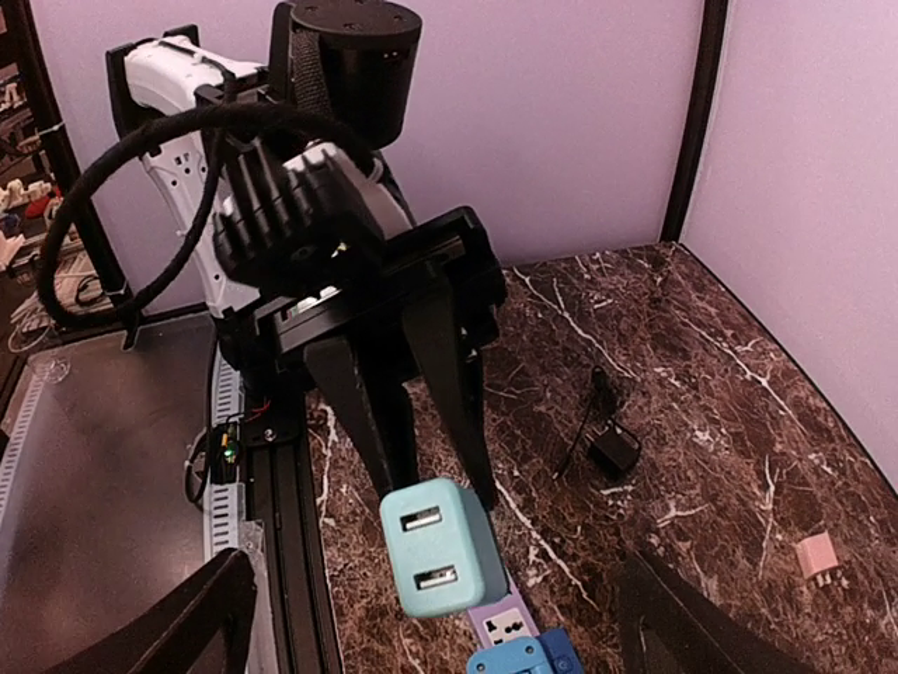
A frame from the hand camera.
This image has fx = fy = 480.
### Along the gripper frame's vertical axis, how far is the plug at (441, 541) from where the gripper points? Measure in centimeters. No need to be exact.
2 cm down.

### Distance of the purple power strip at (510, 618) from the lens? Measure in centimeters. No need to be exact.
36 cm.

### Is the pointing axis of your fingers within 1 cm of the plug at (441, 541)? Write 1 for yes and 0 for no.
0

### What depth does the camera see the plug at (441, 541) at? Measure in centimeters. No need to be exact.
13 cm.

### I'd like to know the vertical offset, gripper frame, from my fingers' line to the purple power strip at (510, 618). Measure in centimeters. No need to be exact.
29 cm down.

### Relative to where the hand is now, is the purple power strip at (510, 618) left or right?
Right.

